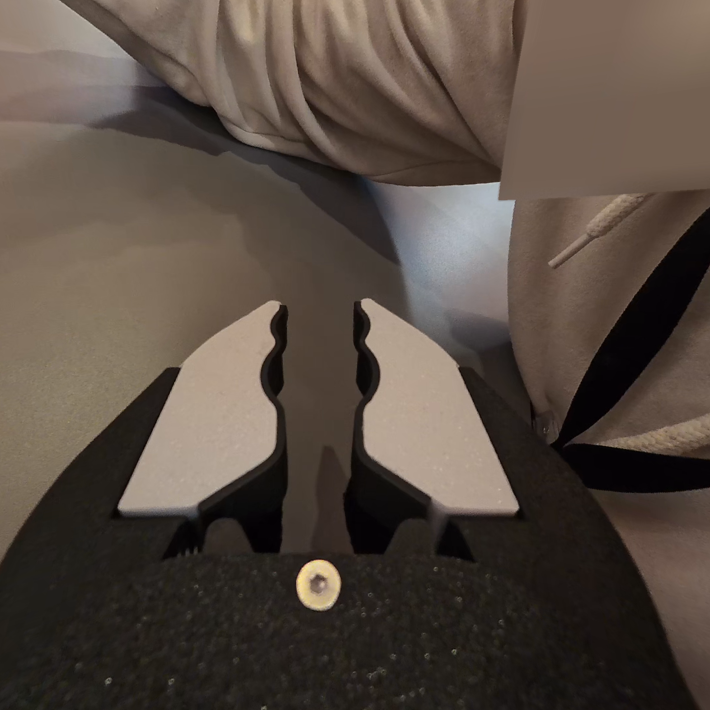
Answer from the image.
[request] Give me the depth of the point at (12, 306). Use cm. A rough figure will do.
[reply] 15 centimetres
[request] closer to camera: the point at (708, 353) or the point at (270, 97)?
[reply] the point at (708, 353)
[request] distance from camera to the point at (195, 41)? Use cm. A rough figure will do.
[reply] 22 centimetres
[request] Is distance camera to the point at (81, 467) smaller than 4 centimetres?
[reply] no
